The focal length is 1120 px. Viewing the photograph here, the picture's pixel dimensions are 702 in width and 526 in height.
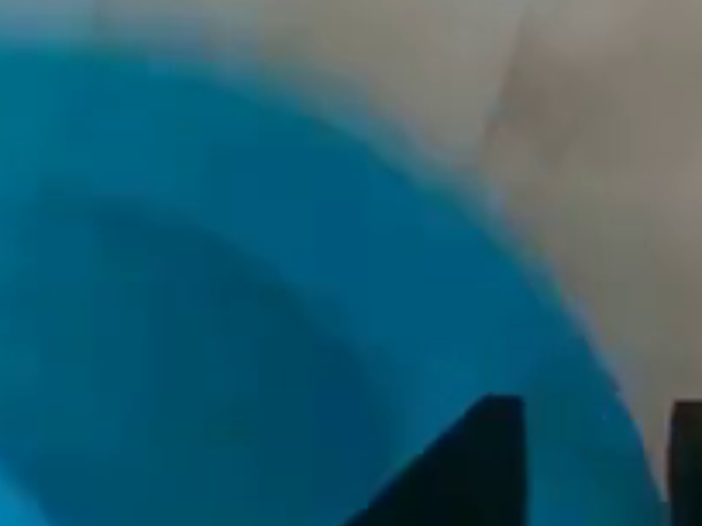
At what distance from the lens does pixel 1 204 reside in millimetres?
133

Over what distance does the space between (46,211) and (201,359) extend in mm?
24

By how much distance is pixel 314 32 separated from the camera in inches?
5.13

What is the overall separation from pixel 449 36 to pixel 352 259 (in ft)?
0.095

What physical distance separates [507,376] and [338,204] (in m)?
0.029

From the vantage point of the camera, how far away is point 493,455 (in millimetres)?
90

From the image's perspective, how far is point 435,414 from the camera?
0.133 m

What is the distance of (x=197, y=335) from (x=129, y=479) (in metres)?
0.019

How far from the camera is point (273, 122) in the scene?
13.2 centimetres

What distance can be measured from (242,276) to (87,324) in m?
0.020

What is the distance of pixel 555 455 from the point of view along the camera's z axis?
0.134 m

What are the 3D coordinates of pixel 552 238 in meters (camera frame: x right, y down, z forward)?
(0.025, -0.003, 0.135)

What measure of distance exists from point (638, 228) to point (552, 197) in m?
0.012

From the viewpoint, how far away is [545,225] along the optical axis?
0.135m

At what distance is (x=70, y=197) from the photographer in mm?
133

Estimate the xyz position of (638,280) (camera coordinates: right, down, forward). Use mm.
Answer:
(36, 2, 137)

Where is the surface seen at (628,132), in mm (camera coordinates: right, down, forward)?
(34, -16, 134)

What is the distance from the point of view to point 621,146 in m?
0.135
